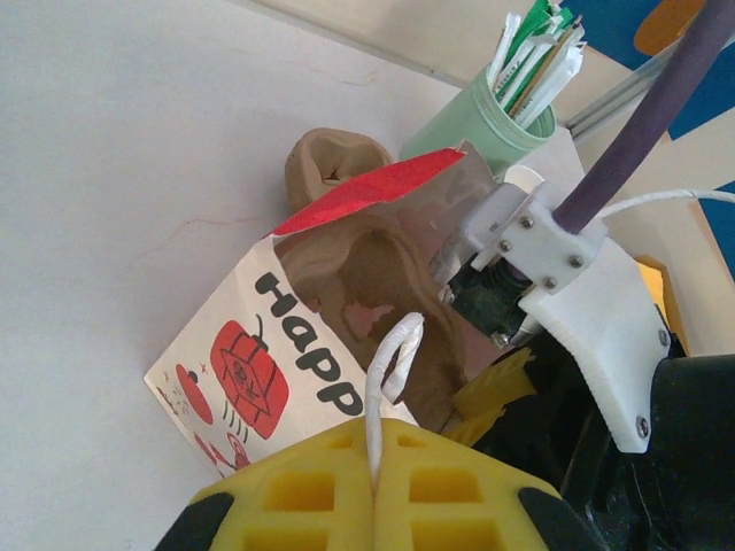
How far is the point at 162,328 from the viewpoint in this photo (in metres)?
0.354

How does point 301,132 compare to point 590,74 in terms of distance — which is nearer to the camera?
point 301,132

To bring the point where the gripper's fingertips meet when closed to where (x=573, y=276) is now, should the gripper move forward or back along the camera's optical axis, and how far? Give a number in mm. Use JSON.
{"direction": "forward", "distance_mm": 21}

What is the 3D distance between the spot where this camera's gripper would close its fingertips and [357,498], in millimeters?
31

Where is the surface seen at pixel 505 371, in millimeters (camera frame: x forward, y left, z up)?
(192, -59, -41)

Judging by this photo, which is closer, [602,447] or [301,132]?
[602,447]

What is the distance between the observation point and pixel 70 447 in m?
0.297

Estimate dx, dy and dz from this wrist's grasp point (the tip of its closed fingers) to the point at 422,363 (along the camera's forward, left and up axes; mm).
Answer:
(138, -26, -10)

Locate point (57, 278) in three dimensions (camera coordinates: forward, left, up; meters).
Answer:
(0.329, 0.228, -0.003)

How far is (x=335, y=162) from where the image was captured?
43.9cm

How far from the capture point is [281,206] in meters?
0.456

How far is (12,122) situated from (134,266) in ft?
0.483

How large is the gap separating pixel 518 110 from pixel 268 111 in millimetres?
282

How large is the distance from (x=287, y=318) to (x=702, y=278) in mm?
802

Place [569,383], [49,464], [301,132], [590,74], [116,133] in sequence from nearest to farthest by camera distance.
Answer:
[569,383] < [49,464] < [116,133] < [301,132] < [590,74]

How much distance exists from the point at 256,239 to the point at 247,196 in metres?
0.045

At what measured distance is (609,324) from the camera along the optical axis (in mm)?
131

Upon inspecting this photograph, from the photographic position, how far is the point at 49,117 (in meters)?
0.368

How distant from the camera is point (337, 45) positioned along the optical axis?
59.3cm

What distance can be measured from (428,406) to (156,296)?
250 mm

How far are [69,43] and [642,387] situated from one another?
50.2cm

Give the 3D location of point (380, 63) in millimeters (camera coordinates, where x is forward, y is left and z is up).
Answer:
(629, -17, 296)

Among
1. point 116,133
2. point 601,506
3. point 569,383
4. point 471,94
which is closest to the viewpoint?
point 601,506

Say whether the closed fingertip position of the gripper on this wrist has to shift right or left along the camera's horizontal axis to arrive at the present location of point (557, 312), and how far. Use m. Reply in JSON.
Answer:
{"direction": "right", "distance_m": 0.048}

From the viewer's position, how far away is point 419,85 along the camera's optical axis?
0.659 metres

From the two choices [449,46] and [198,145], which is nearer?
[198,145]

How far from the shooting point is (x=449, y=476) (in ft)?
0.236
